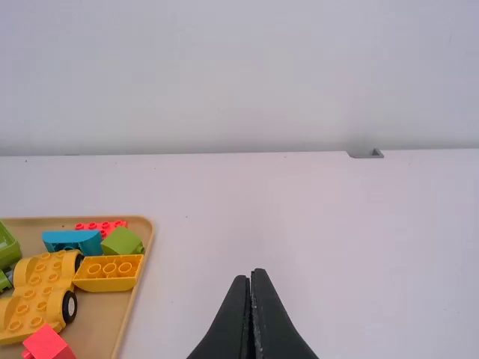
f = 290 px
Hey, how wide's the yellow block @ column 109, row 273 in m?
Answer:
0.037 metres
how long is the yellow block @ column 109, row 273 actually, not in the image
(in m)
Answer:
0.065 metres
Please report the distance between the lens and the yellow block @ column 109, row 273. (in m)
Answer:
0.295 metres
